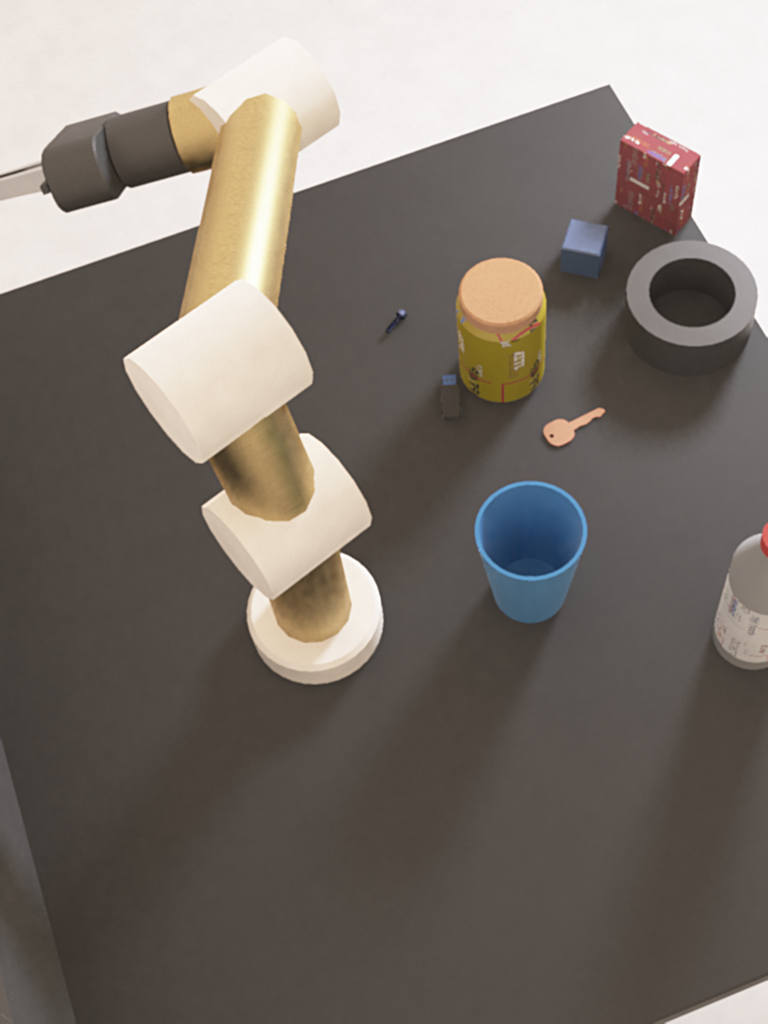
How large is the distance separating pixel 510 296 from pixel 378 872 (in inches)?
18.88

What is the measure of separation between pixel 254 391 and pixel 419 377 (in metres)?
0.434

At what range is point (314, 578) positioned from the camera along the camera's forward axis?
3.659ft

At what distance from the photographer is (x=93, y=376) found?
1.394 meters

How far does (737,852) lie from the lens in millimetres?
1140

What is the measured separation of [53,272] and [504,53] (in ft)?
2.819

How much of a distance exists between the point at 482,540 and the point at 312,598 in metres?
0.145

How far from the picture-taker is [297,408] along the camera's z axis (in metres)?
1.359

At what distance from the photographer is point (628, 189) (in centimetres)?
141.1

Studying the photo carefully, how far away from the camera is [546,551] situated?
1250 mm

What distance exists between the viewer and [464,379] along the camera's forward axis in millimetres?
1345

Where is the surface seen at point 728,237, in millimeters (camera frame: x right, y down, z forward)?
(543, -433, 2371)

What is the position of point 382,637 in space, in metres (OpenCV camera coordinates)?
(-0.001, 0.104, 1.246)

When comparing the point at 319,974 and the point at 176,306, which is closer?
the point at 319,974

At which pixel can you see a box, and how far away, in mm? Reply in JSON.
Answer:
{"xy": [657, 178], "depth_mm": 1370}

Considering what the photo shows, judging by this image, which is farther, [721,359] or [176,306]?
[176,306]

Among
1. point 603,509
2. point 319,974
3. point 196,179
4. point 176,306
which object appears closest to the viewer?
point 319,974

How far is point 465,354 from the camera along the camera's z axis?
130.3 centimetres

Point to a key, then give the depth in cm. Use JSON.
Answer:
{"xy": [567, 429], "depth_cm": 132.4}
